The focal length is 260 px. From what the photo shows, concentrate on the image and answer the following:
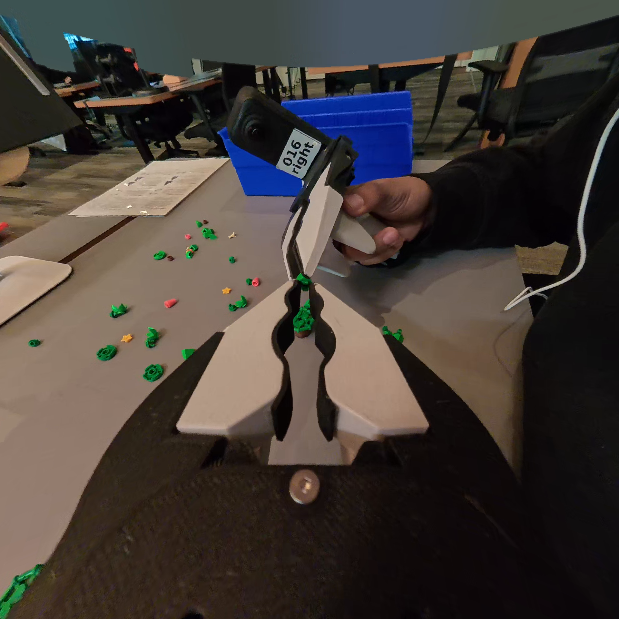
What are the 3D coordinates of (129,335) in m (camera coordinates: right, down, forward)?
(-0.183, 0.027, 0.265)

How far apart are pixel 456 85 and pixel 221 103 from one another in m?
3.718

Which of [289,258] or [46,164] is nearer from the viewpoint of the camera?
[289,258]

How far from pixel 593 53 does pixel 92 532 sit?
2.056m

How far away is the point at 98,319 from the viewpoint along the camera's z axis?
29.0cm

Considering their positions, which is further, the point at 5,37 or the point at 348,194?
the point at 5,37

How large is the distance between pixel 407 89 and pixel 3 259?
508.2 cm

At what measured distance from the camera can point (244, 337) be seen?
0.308 ft

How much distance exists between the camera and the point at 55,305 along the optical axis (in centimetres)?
31.5

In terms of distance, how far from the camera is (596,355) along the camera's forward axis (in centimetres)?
14.7

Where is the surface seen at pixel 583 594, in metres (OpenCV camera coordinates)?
(0.116, 0.121, 0.110)

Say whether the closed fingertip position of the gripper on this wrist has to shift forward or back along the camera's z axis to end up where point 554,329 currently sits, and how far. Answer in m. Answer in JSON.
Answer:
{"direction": "forward", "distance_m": 0.026}

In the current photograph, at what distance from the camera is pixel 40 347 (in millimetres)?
270

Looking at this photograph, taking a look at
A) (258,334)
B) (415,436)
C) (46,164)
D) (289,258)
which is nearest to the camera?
(415,436)

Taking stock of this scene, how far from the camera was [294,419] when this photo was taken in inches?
7.67

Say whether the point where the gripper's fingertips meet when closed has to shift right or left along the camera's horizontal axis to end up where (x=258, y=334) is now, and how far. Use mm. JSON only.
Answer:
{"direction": "left", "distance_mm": 19}

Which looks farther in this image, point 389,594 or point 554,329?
point 554,329

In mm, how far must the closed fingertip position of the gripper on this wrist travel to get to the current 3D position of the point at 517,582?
130

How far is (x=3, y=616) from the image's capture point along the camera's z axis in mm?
136

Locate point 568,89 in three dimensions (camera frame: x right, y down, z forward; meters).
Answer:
(1.213, -1.030, 1.218)

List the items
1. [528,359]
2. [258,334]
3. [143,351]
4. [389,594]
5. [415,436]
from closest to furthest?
1. [389,594]
2. [415,436]
3. [258,334]
4. [528,359]
5. [143,351]

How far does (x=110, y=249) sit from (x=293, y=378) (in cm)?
37.0

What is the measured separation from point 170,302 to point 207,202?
26.4 centimetres

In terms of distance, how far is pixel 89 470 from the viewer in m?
0.184

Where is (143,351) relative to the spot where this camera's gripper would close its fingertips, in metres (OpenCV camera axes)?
(-0.162, 0.055, 0.100)

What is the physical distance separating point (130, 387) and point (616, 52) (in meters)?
2.149

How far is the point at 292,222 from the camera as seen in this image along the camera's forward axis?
0.221 metres
